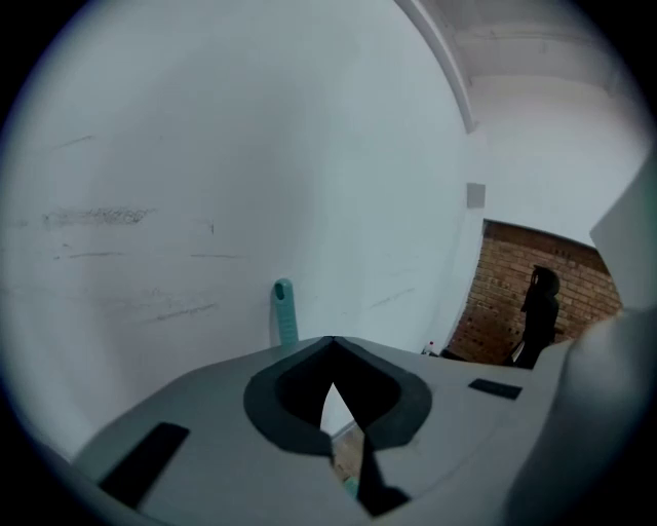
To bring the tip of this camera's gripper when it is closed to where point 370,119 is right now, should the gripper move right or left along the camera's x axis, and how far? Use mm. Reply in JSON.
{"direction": "right", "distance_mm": 61}

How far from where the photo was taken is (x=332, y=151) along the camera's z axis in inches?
7.17

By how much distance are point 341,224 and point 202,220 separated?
173 mm

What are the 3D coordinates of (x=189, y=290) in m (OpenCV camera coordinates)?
(-0.140, 0.028, 0.123)

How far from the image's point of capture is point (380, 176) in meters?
0.253

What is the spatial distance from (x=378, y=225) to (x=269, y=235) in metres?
0.202

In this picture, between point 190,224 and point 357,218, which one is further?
point 357,218

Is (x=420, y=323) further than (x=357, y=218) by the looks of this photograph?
Yes

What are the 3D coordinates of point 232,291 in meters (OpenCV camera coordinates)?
(-0.107, 0.032, 0.152)

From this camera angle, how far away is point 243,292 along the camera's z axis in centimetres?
16.1

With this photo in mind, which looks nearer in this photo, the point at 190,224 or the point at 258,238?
the point at 190,224

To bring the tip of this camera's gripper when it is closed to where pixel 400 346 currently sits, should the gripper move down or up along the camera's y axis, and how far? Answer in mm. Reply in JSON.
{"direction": "down", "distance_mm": 331}

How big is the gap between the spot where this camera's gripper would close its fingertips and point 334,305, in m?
0.152

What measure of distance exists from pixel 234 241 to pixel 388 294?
35.9cm

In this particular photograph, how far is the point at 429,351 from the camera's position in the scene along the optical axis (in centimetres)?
117.5

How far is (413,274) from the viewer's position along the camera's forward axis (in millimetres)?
461

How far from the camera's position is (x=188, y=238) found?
0.113 meters

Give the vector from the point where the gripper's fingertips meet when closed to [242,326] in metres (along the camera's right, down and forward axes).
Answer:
(-0.115, 0.025, 0.058)

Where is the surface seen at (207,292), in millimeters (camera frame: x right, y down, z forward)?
(-127, 31, 135)

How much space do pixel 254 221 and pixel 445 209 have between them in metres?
0.736

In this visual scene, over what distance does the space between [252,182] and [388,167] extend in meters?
0.250

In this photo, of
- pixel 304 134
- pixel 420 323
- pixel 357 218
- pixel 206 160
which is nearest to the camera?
pixel 206 160

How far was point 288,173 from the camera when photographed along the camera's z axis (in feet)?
0.517

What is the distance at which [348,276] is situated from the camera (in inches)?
10.40

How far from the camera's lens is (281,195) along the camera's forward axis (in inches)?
6.31

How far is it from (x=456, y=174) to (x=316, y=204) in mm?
931

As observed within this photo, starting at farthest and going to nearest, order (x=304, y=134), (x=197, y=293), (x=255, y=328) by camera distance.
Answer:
(x=255, y=328)
(x=304, y=134)
(x=197, y=293)
